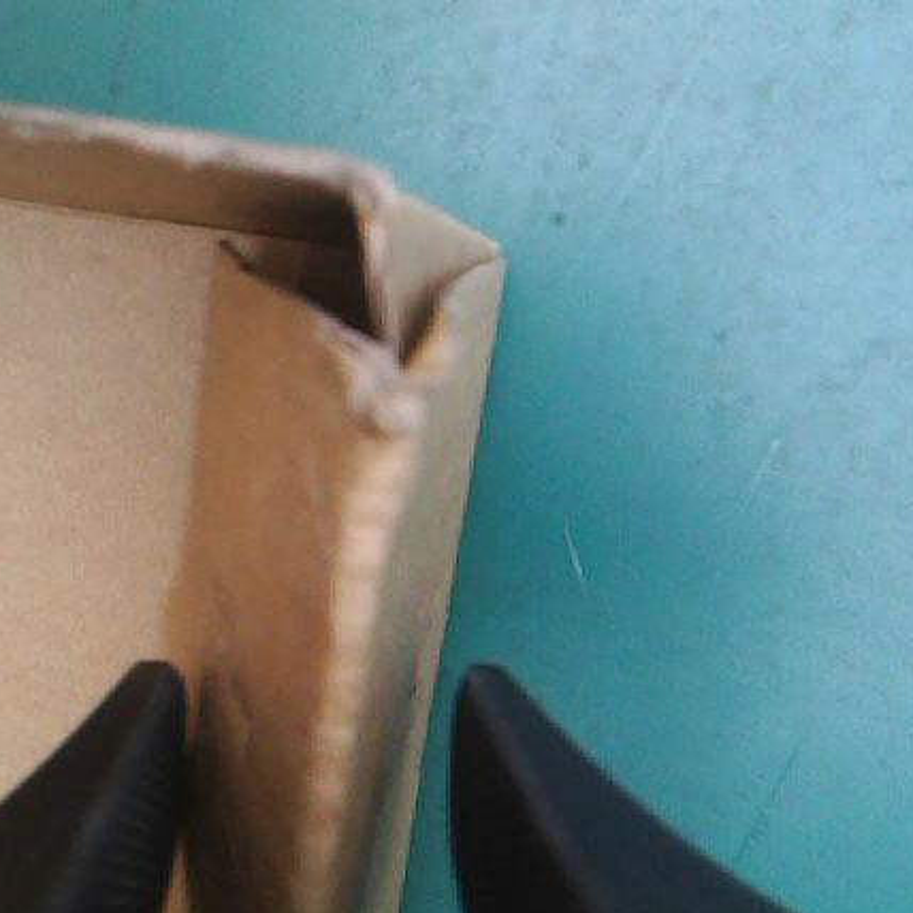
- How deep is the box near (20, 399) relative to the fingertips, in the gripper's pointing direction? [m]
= 0.081
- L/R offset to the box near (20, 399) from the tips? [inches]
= 2.1 left
